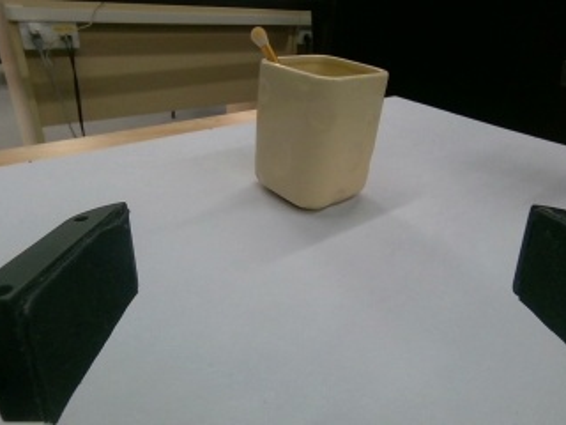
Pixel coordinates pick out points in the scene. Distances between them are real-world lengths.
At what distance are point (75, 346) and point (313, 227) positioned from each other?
24.8cm

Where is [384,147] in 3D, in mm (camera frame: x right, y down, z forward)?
(126, -80, 476)

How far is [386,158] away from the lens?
0.446m

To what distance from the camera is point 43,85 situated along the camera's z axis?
136.3 cm

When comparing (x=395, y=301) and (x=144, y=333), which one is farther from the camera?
(x=395, y=301)

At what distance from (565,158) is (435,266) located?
0.337 metres

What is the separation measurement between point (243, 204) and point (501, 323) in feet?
0.684

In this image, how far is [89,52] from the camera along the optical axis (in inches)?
55.27

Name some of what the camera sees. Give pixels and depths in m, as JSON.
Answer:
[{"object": "cup", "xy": [317, 128], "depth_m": 0.282}]

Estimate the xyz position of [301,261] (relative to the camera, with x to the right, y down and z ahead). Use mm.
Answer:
(13, 34, 270)

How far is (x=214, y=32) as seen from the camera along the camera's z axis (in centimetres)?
164.9

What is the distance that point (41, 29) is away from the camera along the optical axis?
128.0cm

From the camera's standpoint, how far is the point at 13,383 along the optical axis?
5.8cm

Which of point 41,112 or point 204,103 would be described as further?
point 204,103

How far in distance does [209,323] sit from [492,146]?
45.4 centimetres

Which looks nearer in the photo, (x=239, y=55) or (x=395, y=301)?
(x=395, y=301)

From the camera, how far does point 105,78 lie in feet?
4.846

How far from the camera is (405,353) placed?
0.207 metres
